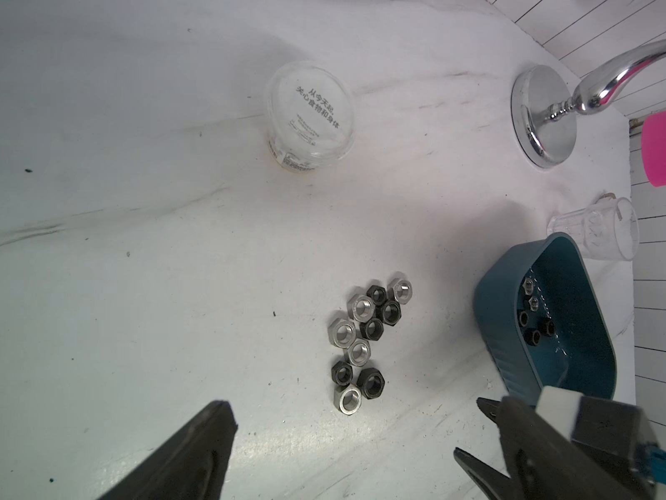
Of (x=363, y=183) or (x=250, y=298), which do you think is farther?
(x=363, y=183)

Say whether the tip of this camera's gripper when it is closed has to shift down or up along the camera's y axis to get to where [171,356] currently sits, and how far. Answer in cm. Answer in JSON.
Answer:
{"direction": "down", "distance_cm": 2.2}

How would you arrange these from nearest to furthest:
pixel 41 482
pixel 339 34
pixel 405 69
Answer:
pixel 41 482, pixel 339 34, pixel 405 69

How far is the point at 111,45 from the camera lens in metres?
0.213

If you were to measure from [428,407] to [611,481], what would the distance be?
28.1 cm

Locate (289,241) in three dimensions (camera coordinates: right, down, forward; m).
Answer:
(-0.037, -0.007, 0.255)

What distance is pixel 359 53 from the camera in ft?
0.976

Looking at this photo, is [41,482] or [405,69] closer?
[41,482]

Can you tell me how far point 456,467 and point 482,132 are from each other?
401mm

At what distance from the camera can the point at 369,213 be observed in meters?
0.291

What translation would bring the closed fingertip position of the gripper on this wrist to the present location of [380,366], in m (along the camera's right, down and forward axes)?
(0.042, 0.062, 0.191)

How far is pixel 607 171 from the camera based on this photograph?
52.3 cm

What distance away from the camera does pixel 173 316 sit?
21.8 centimetres

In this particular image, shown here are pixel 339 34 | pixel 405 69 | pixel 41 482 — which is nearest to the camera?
pixel 41 482

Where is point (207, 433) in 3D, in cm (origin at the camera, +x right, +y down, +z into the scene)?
(-3.7, 5.1, 8.7)

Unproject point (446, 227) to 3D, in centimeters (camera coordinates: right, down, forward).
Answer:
(14.1, -2.5, 33.3)

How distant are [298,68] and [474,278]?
297 millimetres

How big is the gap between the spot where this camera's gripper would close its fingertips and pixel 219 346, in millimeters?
166

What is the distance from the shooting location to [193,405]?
0.219 m

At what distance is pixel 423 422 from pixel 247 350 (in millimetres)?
210

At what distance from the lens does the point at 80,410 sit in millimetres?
195

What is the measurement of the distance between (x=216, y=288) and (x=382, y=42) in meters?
0.298

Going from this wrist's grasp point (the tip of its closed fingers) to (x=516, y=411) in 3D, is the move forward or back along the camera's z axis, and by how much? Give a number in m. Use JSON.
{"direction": "back", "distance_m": 0.017}

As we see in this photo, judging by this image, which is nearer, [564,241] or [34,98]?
[34,98]

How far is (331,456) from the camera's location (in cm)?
25.9

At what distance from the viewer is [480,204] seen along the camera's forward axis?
0.360 meters

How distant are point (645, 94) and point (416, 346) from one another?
2.306 feet
